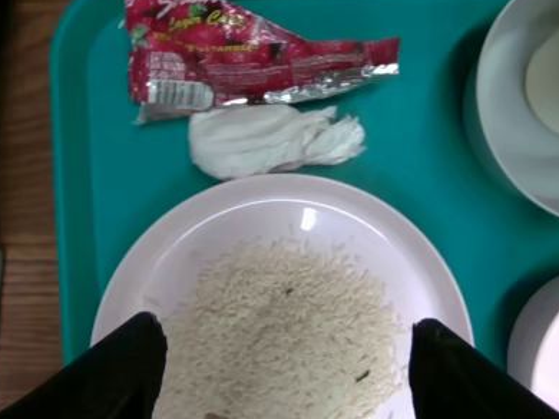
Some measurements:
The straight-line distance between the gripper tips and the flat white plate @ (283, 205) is 5 inches.
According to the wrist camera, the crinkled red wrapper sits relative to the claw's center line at 1 inch up.
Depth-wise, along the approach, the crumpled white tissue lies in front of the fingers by 5 inches.
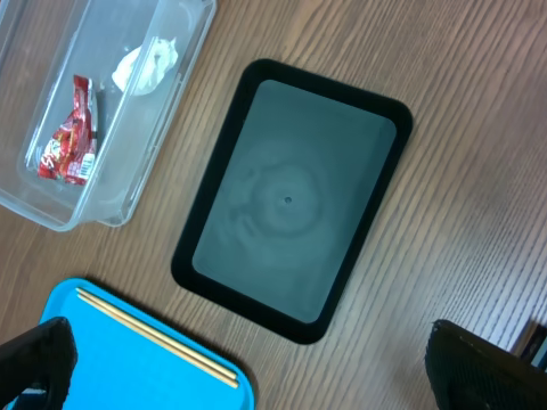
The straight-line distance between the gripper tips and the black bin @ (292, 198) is 13 inches.
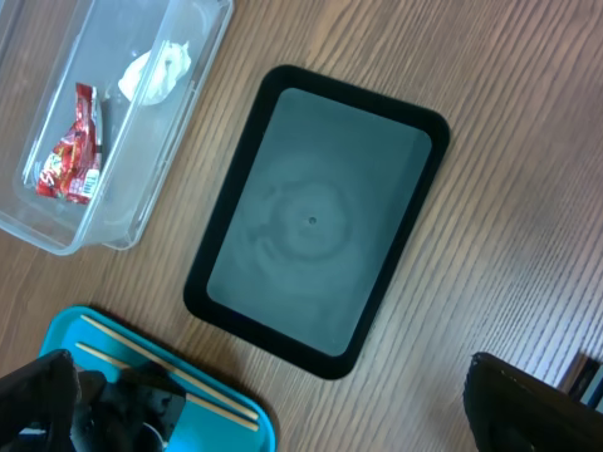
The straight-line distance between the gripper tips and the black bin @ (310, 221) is 13 inches.
